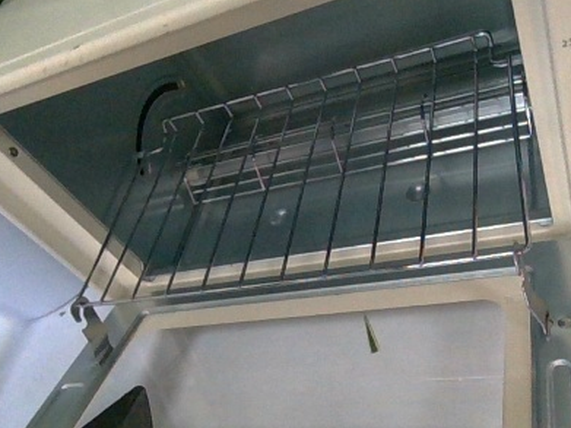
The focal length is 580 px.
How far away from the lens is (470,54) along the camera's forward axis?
1.263 feet

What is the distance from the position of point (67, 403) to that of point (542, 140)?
287 millimetres

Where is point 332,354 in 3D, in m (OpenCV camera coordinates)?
(0.027, 0.082, 0.334)

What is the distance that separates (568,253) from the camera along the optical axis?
263 millimetres

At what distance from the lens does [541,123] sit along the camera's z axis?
0.219 metres

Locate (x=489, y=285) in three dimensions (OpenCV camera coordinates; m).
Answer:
(0.099, 0.034, 0.272)

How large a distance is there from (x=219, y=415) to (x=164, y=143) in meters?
0.205

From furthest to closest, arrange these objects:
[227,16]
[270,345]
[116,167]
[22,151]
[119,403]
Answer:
[116,167] > [270,345] > [22,151] > [227,16] > [119,403]

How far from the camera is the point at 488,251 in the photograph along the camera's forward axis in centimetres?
28.2

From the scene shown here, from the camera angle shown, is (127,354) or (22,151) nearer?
(22,151)

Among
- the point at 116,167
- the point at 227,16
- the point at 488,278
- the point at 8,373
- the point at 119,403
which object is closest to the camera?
the point at 119,403

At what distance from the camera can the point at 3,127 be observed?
1.038 feet

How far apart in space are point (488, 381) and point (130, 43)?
0.734 ft

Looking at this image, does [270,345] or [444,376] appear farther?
[270,345]

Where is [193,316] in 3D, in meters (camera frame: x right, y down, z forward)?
(-0.056, 0.063, 0.356)

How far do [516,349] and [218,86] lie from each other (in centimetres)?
32.5

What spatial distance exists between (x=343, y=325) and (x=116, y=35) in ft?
0.660

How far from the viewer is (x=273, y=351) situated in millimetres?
355

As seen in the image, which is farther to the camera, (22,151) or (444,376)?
(22,151)

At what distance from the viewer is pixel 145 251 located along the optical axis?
384mm

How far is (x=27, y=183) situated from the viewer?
0.329 meters

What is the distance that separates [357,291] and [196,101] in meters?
0.238

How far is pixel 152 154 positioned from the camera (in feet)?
1.411
